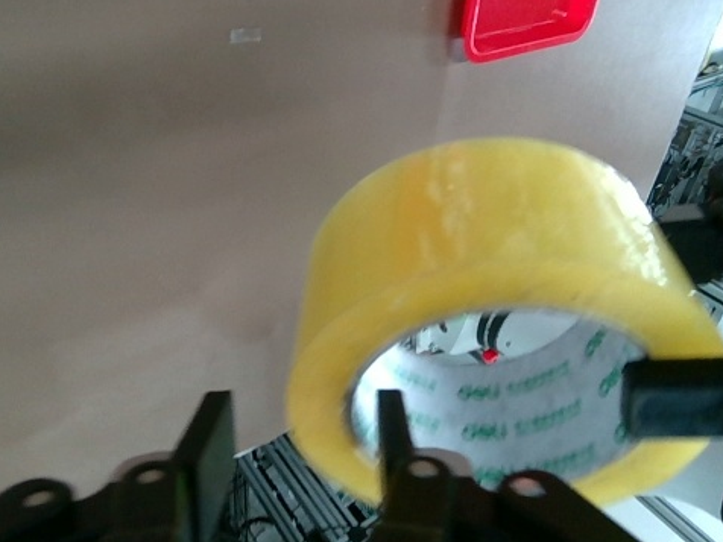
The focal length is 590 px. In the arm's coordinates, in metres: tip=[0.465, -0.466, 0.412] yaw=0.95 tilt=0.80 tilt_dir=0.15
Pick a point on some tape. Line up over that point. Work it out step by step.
Tape: at (523, 226)
Going straight down, the gripper lands at: (2, 20)
Offset right in the image ≈ 0.072 m
Offset up in the image ≈ 0.040 m (measured in the arm's xy plane; from this camera angle, the point appears below the landing spot)
Image right, in the arm's axes = (cos(yaw), sin(yaw)) = (cos(0.95), sin(0.95)) = (0.582, 0.813)
Image up, in the arm's axes = (-sin(yaw), cos(yaw)) = (-0.813, 0.582)
Move = offset right × image right + offset up × image up = 0.072 × (0.582, 0.813) + 0.040 × (-0.813, 0.582) = (0.009, 0.082) m
Target = tip + move = (0.465, -0.466) + (0.009, 0.082) = (0.474, -0.384) m
Distance to move = √(0.009² + 0.082²) = 0.082 m
Already lined up (within 0.02 m)? 0.082 ≥ 0.02, so no
